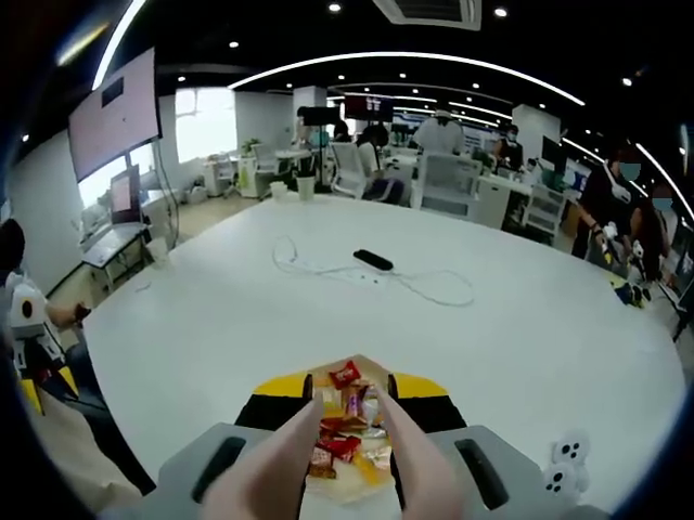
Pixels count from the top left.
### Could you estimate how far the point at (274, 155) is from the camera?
Seen from the camera, the point at (274, 155) lies at a depth of 3.32 m.

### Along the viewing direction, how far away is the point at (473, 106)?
The picture puts the point at (473, 106) at a depth of 4.31 m.

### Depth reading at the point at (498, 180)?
Relative to the camera, the point at (498, 180) sits at a depth of 2.28 m.

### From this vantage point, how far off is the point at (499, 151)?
The distance from the camera to the point at (499, 151) comes out to 2.77 m.

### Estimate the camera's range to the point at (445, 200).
Along the camera's viewing axis, the point at (445, 200) is 1.61 m out.

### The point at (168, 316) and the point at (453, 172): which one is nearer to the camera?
In the comparison between the point at (168, 316) and the point at (453, 172), the closer to the camera is the point at (168, 316).

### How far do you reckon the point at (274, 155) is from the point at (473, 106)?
The distance separating the point at (274, 155) and the point at (473, 106) is roughly 5.20 m.

